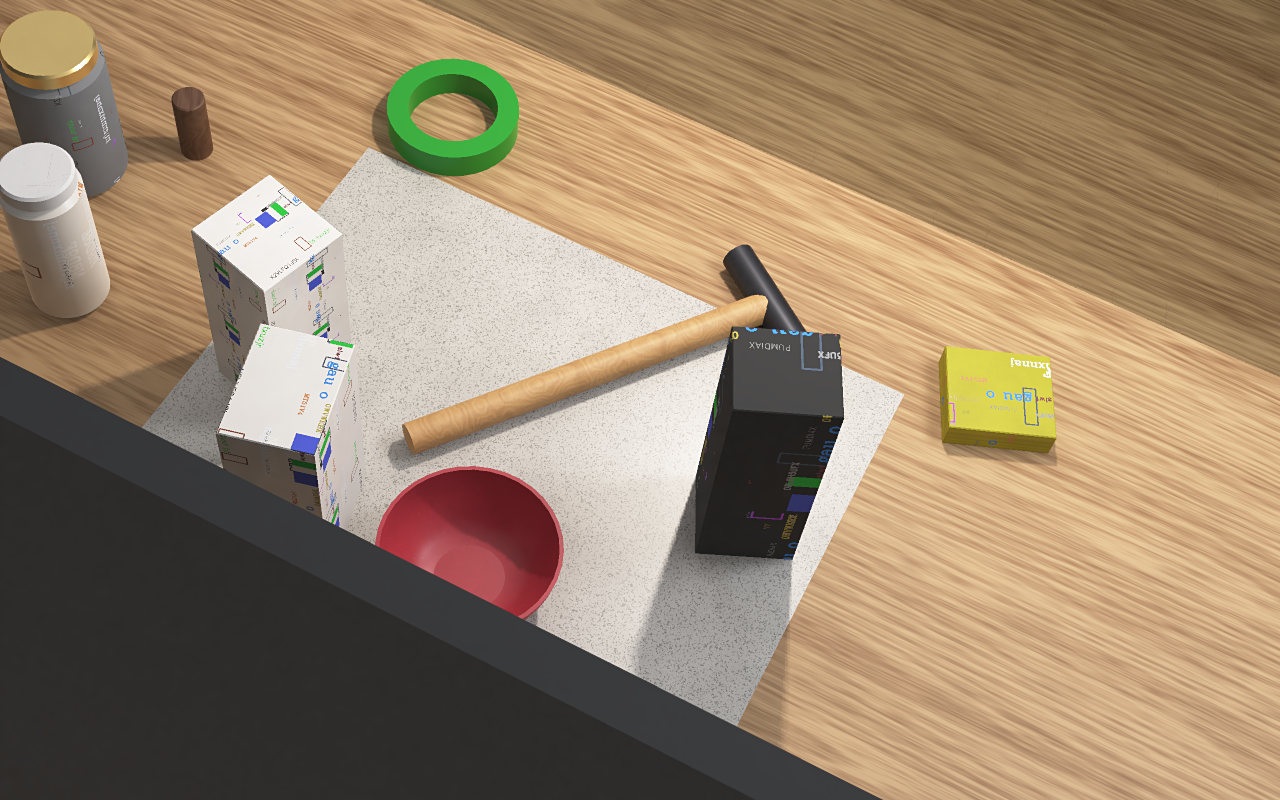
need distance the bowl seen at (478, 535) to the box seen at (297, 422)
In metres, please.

About 0.21 metres.

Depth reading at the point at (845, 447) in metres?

Estimated at 1.34 metres.

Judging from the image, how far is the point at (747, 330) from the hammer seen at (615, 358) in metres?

Looks like 0.21 metres.

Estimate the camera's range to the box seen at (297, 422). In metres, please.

Roughly 1.10 metres from the viewpoint.

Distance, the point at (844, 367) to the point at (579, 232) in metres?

Close to 0.25 metres.

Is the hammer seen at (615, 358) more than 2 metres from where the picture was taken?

no

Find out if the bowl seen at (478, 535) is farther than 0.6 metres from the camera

yes

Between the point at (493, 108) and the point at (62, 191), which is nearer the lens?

The point at (62, 191) sits closer.

